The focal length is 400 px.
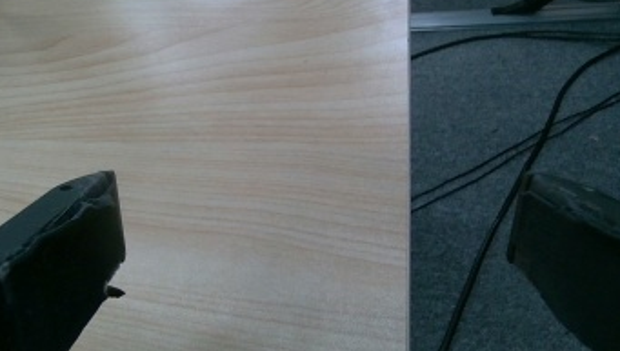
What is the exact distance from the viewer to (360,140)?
0.14m

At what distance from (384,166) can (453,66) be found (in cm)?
108.3

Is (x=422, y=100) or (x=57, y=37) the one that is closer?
(x=57, y=37)

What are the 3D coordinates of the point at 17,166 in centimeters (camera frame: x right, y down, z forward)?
(-12.7, -0.4, 16.2)

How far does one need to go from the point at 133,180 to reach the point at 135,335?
0.06m

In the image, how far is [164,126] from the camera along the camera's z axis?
0.16 m

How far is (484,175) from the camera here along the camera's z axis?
0.89 m

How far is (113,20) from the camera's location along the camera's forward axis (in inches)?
9.13

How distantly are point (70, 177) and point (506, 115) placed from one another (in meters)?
1.01

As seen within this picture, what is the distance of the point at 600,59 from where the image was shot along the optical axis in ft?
3.41

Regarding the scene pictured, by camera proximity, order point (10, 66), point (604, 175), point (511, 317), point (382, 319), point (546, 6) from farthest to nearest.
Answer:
1. point (546, 6)
2. point (604, 175)
3. point (511, 317)
4. point (10, 66)
5. point (382, 319)

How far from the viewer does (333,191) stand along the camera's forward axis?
0.13 m

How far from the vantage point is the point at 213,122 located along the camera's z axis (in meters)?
0.16

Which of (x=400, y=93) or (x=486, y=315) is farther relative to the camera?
(x=486, y=315)

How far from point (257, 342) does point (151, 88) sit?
13.1 cm

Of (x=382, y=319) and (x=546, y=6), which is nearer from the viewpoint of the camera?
(x=382, y=319)

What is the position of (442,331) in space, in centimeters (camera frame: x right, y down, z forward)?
(22.9, 27.2, 71.3)

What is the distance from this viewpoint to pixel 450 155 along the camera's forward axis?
92.9cm

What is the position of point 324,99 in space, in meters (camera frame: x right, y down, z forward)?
(0.006, -0.031, 0.161)

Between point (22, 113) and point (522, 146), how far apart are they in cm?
95.8

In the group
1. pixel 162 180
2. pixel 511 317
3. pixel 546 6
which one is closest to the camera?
pixel 162 180

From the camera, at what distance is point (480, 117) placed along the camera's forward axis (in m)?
0.98

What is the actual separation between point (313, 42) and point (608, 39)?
1.23m
